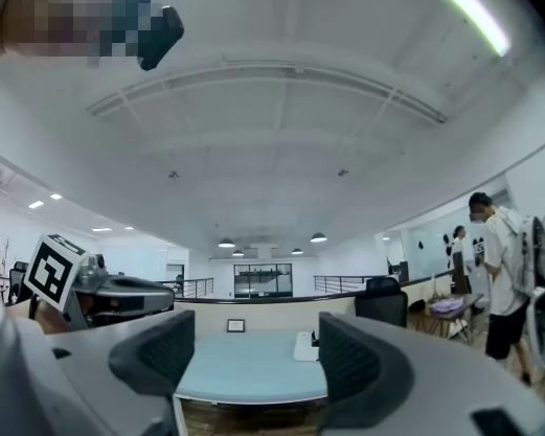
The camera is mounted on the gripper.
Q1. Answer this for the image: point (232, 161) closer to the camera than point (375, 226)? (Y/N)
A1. Y

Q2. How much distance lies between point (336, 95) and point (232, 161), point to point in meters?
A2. 2.27m

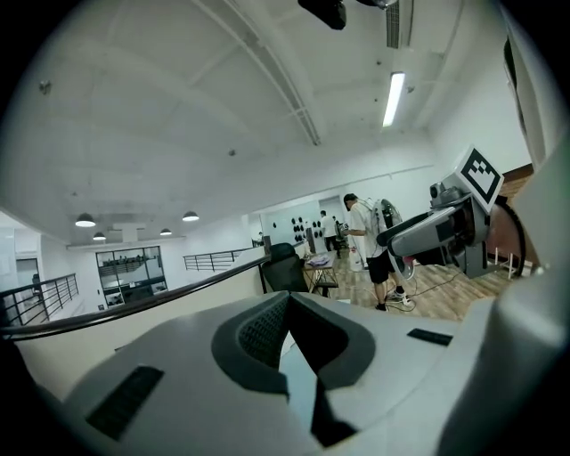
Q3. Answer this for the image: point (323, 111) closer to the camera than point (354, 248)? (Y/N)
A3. Y

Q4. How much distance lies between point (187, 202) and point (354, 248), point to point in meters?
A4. 6.23m

